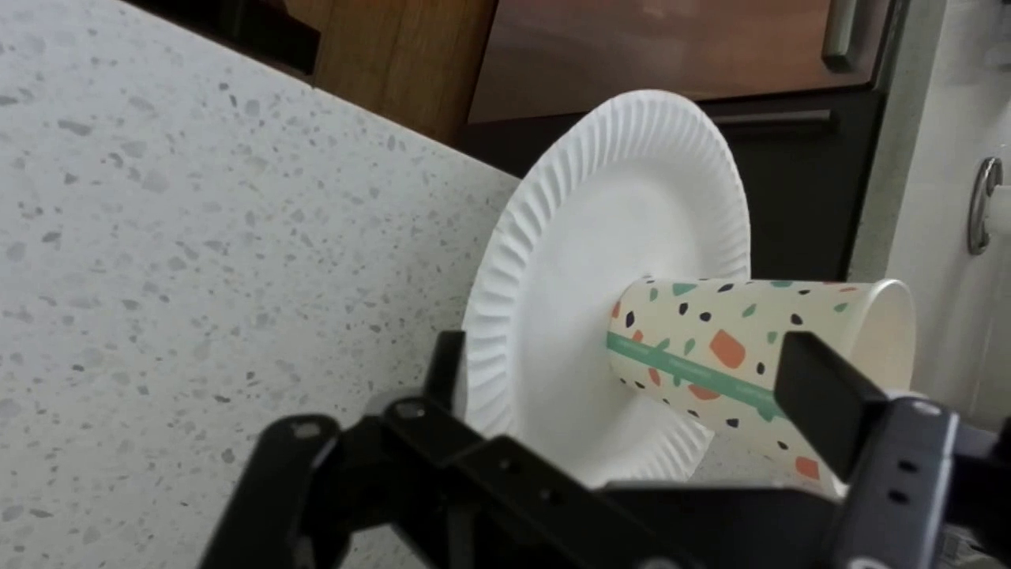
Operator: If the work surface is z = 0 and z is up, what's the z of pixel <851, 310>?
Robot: It's 10.7 centimetres up.
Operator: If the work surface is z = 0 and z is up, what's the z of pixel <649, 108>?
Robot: Its height is 2.1 centimetres.
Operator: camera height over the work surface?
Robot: It's 17.8 centimetres up.
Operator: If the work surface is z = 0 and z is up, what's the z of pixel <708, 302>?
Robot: It's 5.1 centimetres up.
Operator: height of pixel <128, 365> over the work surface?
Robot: It's 0.0 centimetres up.
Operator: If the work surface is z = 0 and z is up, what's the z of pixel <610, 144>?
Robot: It's 1.7 centimetres up.
